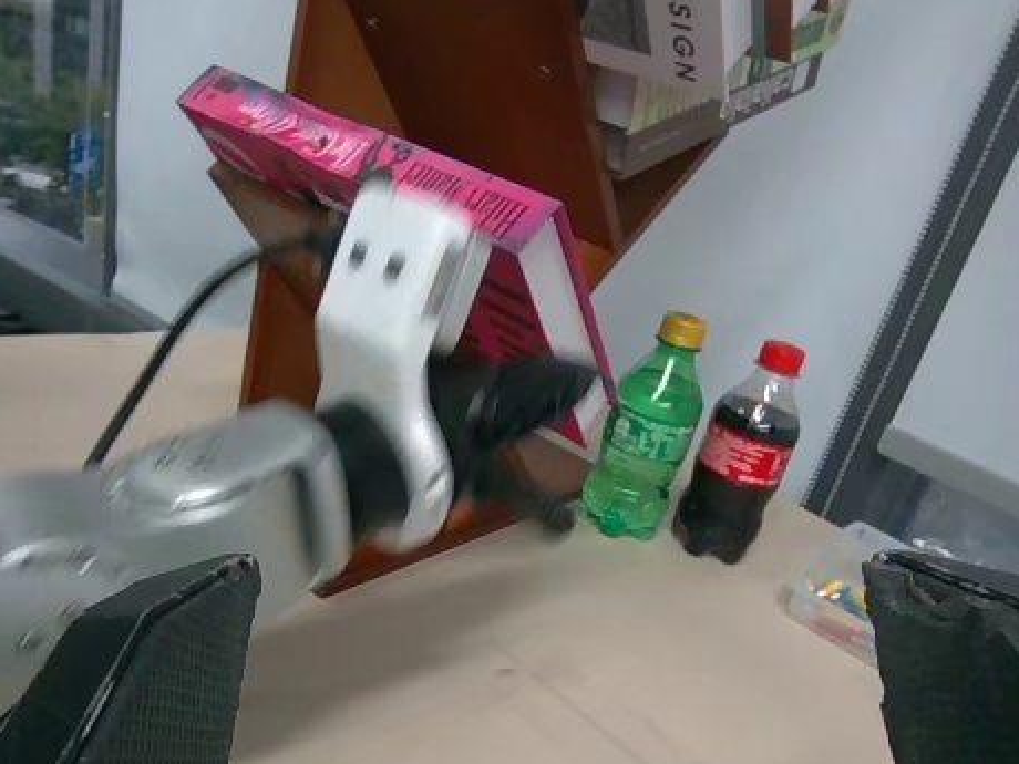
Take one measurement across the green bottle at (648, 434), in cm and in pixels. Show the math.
True span: about 15.7 cm
Edge pixels: (613, 534), (691, 315)
Span in pixels = sqrt((691 - 613)^2 + (534 - 315)^2) = 232 px
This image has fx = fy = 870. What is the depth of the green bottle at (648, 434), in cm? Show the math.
Depth = focal length * true span / span in pixels = 870 * 15.7 / 232 = 58.9 cm
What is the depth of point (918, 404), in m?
0.806
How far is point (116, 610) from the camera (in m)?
0.078
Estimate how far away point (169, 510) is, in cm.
25.0
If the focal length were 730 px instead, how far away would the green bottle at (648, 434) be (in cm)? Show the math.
Depth = focal length * true span / span in pixels = 730 * 15.7 / 232 = 49.4 cm
